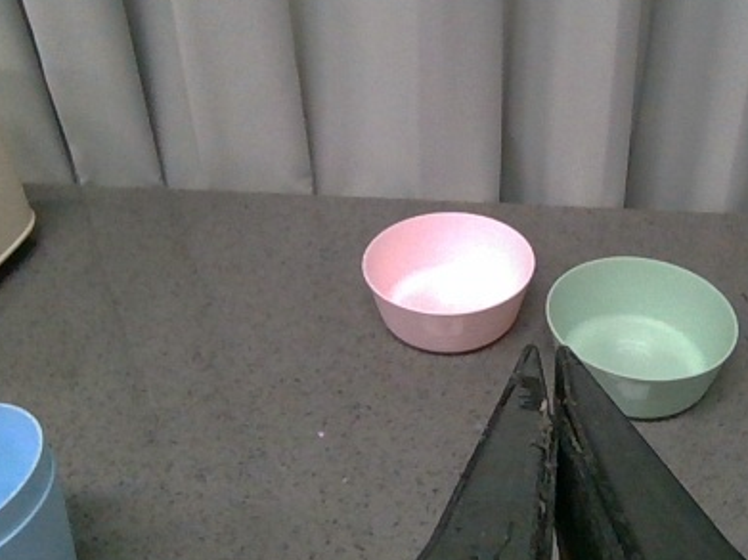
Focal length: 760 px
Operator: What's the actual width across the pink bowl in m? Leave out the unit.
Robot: 0.115
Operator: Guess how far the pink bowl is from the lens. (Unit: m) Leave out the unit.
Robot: 0.591
